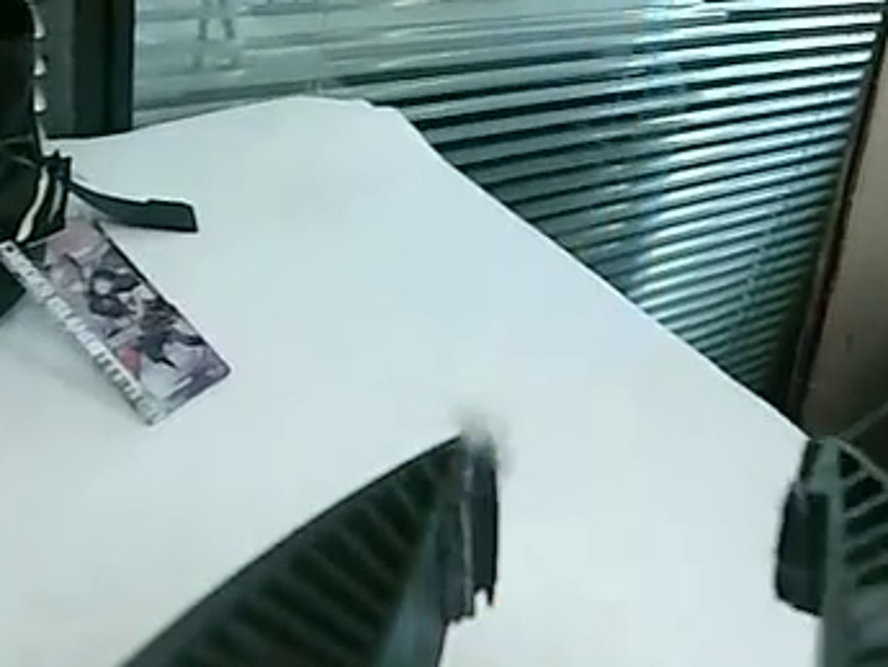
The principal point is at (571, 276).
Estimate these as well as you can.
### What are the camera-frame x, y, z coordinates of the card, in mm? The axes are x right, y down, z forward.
(-194, 21, 494)

